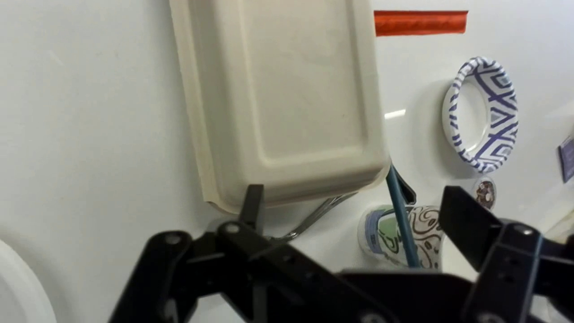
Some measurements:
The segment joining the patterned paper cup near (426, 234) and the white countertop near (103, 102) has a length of 278mm.
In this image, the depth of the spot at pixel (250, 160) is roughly 209mm.
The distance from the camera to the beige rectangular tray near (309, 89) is 220mm.
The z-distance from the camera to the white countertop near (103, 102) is 242mm.
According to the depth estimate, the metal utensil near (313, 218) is 334mm from the camera.
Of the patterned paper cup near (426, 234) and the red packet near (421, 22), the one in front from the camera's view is the patterned paper cup.
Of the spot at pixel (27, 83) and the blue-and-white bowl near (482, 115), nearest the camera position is the spot at pixel (27, 83).
